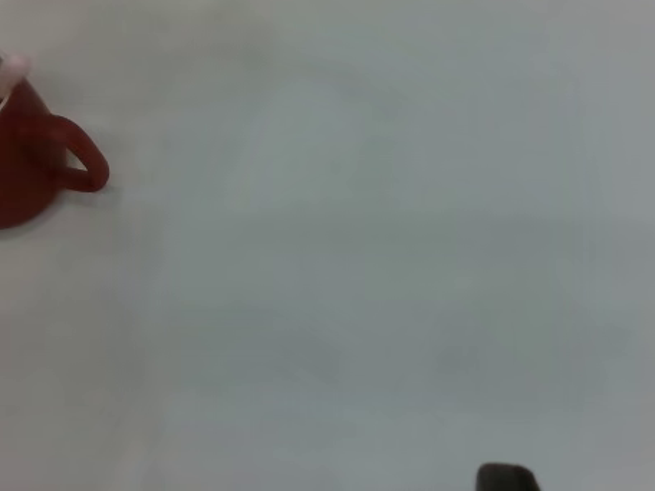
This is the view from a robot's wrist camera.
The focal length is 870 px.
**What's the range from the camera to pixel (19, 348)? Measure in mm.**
Roughly 545 millimeters from the viewpoint.

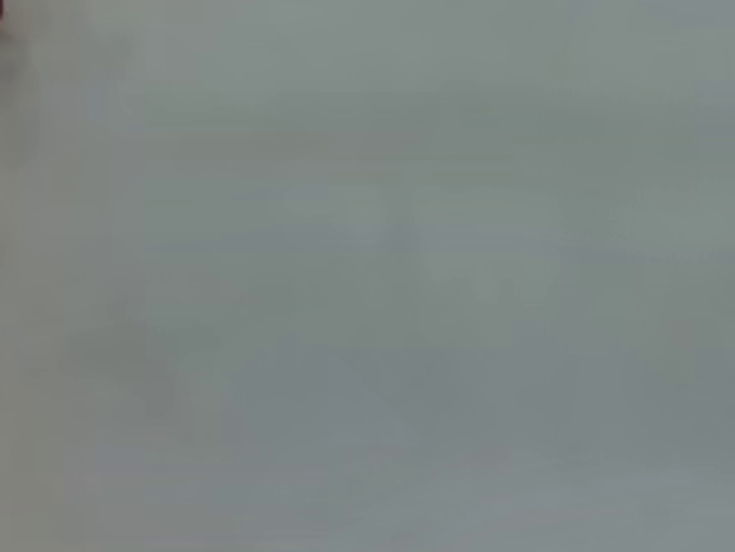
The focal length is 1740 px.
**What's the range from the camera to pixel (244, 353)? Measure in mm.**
Roughly 546 millimeters from the viewpoint.

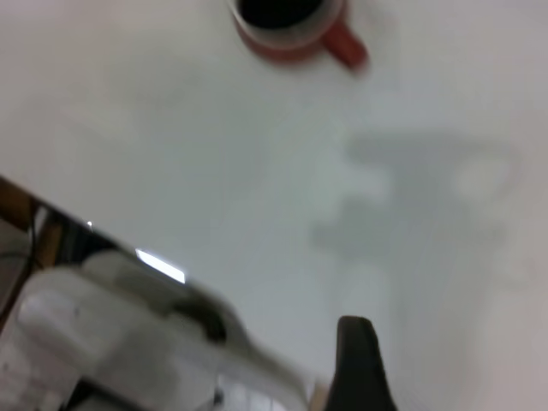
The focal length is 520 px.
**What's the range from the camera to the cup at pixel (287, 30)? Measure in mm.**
Roughly 403 millimeters from the viewpoint.

